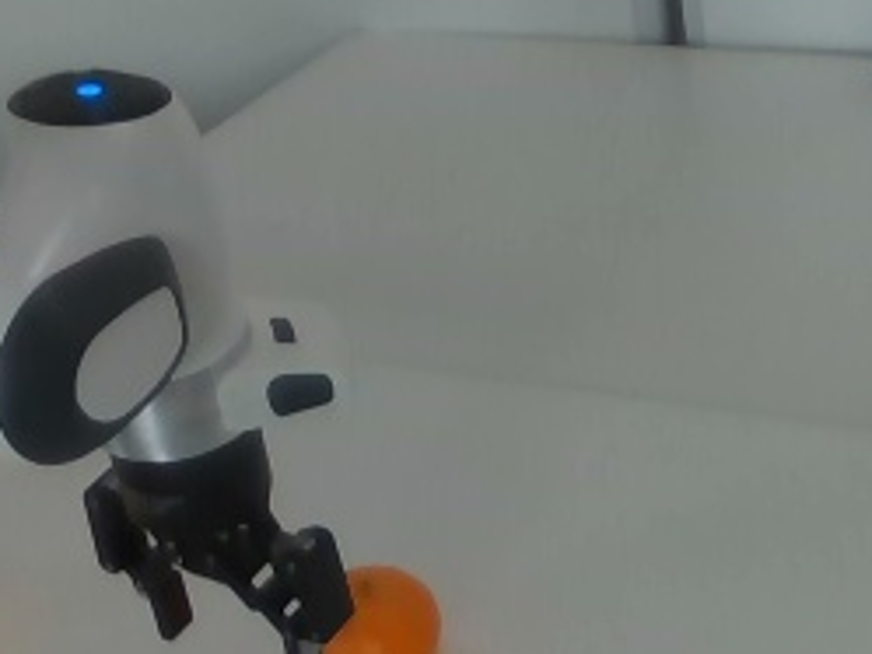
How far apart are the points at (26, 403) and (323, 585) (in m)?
0.236
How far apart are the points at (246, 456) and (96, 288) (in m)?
0.175
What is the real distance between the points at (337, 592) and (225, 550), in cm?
6.1
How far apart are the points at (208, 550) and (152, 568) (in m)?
0.054
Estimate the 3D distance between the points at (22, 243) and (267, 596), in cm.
26.7
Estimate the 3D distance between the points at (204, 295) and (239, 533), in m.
0.143
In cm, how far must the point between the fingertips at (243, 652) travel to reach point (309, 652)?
6.1
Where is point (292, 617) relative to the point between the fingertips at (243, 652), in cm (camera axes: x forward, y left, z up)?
-5.5, -3.5, 2.2
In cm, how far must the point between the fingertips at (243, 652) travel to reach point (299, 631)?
7.1
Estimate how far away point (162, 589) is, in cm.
115.0
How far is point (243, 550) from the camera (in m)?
1.076
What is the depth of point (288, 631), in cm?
109.9
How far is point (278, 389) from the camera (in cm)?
101.8
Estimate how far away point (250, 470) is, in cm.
105.4
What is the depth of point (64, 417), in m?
0.892
